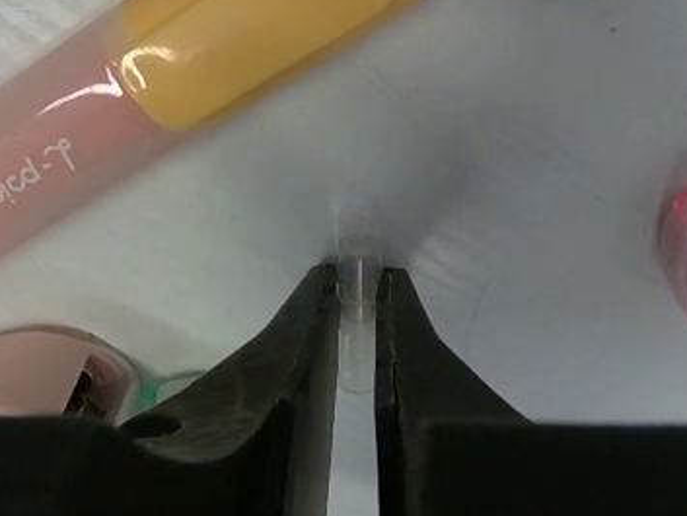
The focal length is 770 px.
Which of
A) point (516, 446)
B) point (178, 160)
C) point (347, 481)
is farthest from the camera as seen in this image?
point (347, 481)

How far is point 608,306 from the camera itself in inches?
6.06

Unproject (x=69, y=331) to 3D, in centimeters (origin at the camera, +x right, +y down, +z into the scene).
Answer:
(-5.5, 1.5, 16.0)

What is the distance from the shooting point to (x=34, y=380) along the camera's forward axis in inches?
5.80

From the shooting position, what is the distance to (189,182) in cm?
13.8

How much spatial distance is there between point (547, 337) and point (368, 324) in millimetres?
38

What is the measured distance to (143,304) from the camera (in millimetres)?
155

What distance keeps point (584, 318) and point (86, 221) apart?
9.9 cm

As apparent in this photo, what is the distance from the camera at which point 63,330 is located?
0.16 meters

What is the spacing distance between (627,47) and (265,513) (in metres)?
0.09

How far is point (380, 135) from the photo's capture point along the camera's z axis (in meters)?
0.13

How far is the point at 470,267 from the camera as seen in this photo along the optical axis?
0.487 ft

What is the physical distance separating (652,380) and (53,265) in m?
0.13

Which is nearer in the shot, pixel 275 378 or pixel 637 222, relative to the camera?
pixel 275 378

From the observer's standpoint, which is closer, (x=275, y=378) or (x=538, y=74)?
(x=275, y=378)

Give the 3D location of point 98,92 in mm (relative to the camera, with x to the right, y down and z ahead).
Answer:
(-36, -25, 114)

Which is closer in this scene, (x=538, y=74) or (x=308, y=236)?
(x=538, y=74)

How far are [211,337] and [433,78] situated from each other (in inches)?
2.81

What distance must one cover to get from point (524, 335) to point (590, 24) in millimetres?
67

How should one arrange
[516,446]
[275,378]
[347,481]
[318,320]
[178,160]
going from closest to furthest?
[516,446]
[275,378]
[318,320]
[178,160]
[347,481]

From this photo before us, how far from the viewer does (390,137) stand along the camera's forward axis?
13.2cm

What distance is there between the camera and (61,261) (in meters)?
0.15

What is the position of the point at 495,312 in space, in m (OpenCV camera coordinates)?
(0.031, 0.011, 0.155)
